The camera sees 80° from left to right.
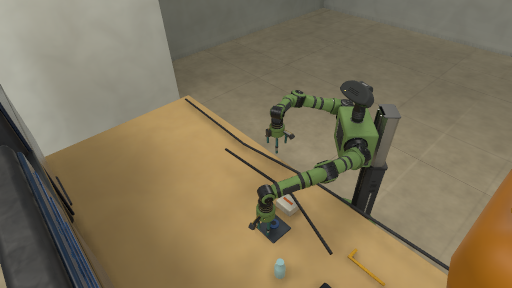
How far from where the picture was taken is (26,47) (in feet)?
8.431

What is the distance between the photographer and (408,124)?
3.494m

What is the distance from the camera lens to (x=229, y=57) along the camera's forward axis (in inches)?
196.93

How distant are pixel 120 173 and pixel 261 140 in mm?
1783

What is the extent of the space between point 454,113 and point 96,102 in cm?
405.9

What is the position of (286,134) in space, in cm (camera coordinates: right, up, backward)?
(16.1, 5.0, -161.1)

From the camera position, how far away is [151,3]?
308.6cm

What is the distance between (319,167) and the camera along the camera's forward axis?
127.6cm

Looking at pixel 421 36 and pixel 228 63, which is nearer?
pixel 228 63

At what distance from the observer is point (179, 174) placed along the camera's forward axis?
1783 millimetres

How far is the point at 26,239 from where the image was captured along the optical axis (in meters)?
0.515

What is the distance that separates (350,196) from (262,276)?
163.4 centimetres

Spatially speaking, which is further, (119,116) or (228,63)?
(228,63)

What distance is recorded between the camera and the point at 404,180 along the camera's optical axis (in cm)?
284.3

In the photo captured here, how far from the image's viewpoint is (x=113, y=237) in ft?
4.825

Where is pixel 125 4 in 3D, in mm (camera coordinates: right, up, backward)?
(-1254, 1341, -2928)

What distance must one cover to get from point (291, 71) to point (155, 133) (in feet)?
9.653

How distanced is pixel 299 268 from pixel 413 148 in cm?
240.7

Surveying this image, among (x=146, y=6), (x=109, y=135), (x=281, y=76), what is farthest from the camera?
(x=281, y=76)

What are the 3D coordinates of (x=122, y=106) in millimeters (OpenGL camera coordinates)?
(-1490, 418, -3400)

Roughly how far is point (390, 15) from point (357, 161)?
5.519 meters

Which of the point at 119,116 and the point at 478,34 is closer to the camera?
the point at 119,116

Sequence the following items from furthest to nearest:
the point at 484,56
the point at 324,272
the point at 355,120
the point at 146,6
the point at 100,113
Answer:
the point at 484,56 > the point at 100,113 > the point at 146,6 > the point at 355,120 > the point at 324,272
